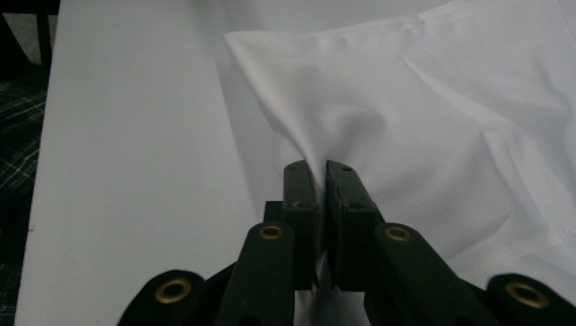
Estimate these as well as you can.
[request] Between point (72, 131) and point (67, 310), what's closest to the camera?
[reply] point (67, 310)
[request] Tell me the distance from the camera to point (185, 144). Measure in cm.
[reply] 16.5
[request] What's the as-the-crow-flies distance from point (64, 179) to point (72, 131), in cm?
[reply] 3.3
[request] If you measured from the camera, how much farther would point (64, 179) be than point (476, 260), in cm?
[reply] 5.9
[request] Along the viewing direction, how far away is point (108, 170), in cm?
[reply] 15.9
[request] What depth does the camera see point (26, 254) at, in cm?
[reply] 13.9
